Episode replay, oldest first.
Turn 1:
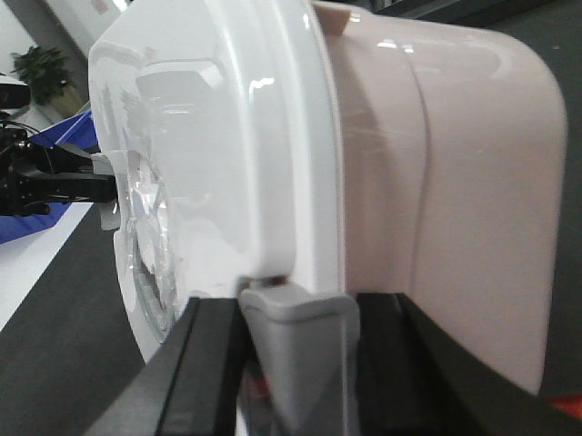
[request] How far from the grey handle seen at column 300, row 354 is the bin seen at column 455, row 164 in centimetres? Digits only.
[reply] 5.9
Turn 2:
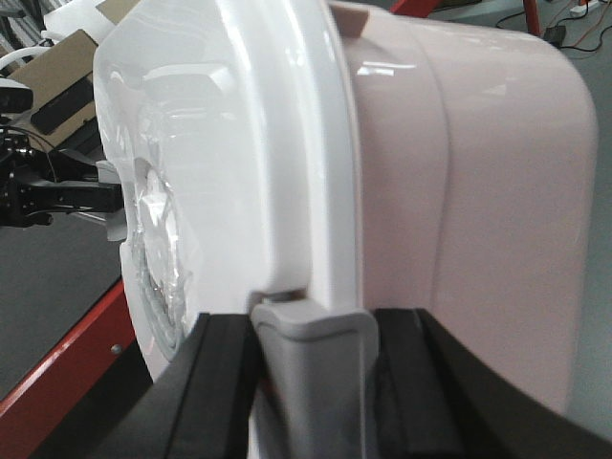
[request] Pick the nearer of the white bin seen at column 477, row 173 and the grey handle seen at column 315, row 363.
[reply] grey handle
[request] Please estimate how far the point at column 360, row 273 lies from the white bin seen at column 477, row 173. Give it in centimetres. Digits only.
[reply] 4.4
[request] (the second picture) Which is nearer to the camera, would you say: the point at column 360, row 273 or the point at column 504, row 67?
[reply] point at column 360, row 273
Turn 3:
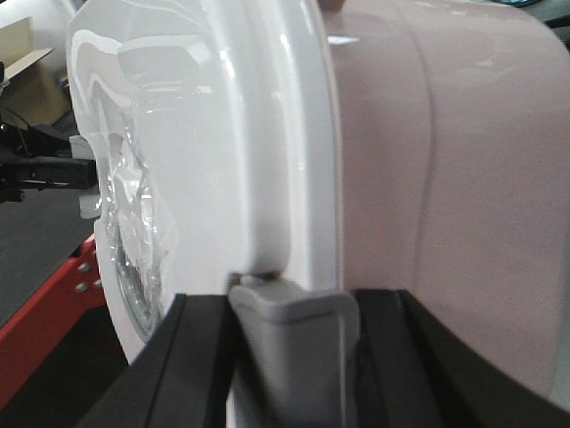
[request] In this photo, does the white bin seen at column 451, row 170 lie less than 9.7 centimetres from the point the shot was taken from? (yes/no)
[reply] no
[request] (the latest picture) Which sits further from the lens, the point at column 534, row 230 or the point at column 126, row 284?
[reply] point at column 126, row 284
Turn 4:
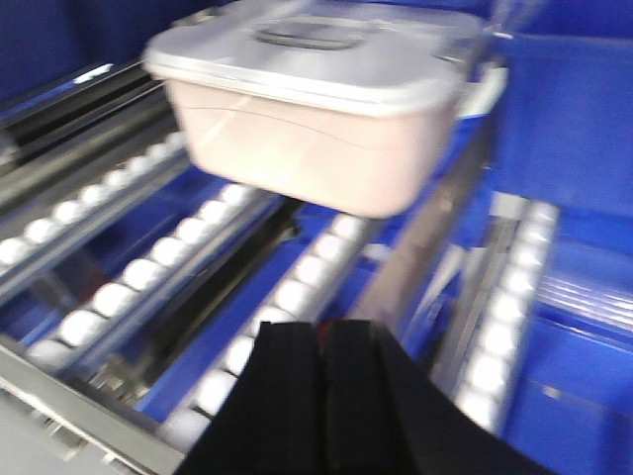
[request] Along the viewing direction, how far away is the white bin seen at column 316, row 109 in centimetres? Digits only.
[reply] 42.2
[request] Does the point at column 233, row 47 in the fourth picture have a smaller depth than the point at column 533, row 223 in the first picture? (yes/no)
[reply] no
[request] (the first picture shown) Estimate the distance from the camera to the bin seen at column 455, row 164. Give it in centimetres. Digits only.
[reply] 11.1
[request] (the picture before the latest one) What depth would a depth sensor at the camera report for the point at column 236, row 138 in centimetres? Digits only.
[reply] 10.7
